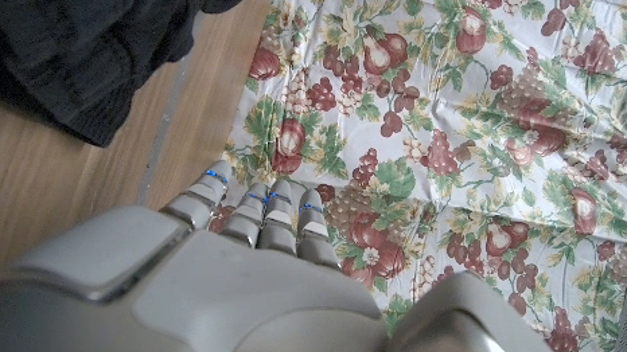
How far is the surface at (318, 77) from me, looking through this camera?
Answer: Roughly 57.0 cm.
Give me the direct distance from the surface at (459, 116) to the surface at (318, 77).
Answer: Around 29.9 cm, point to point.
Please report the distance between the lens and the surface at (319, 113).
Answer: 55.8 cm or so.
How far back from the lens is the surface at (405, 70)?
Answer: Looks like 58.6 cm.
